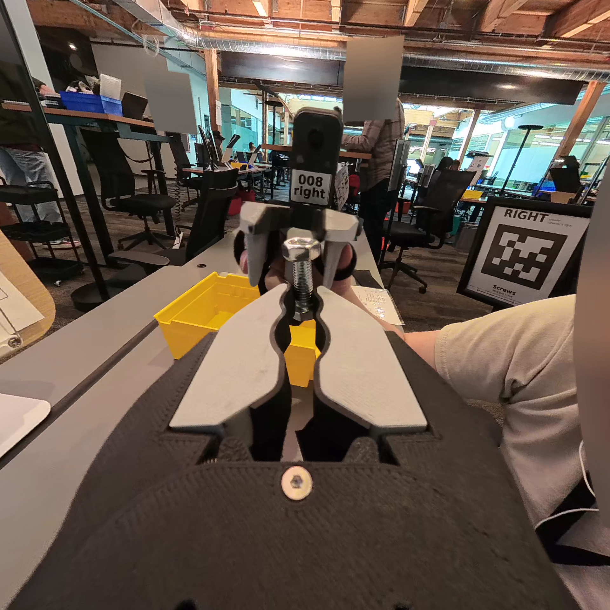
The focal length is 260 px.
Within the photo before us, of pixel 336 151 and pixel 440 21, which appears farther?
pixel 440 21

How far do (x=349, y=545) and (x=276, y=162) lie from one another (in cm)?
472.9

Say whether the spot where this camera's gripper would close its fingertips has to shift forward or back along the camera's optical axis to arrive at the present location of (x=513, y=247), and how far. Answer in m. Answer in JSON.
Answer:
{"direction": "forward", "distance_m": 0.571}

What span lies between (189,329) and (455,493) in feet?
1.442

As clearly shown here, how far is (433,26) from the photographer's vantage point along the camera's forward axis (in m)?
4.455

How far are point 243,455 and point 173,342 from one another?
1.485ft

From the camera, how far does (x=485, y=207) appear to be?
0.735m

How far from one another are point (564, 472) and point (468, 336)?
0.543ft

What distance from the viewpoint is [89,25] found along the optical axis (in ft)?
15.734

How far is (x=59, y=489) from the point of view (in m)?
0.296

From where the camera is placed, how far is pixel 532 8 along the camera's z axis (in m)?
4.067

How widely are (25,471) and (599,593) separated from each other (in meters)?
0.617

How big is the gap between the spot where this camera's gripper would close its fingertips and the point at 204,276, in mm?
763

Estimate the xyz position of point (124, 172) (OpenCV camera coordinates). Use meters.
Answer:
(-1.691, -1.239, 2.396)

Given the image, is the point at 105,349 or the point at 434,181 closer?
the point at 105,349

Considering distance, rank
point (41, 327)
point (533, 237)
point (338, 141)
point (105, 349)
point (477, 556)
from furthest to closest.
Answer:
point (533, 237) > point (105, 349) > point (41, 327) > point (338, 141) > point (477, 556)

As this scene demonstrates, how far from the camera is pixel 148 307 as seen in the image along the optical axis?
64.0 centimetres

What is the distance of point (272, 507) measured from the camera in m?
0.047

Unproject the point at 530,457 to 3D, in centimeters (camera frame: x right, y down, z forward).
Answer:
(26.9, 18.2, 30.6)

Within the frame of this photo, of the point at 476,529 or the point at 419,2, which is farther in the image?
the point at 419,2

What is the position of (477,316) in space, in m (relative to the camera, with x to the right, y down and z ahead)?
(1.482, 0.102, 2.196)

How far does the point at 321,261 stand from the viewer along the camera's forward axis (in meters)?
0.196

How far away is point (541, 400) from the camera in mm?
290

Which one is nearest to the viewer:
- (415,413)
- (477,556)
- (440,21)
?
(477,556)

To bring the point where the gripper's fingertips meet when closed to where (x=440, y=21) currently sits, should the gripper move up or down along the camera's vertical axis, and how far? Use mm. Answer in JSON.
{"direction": "up", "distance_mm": 4783}

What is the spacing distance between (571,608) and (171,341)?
0.499 m

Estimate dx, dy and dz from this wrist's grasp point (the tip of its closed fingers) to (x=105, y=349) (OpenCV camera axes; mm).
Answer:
(-389, 95, 356)
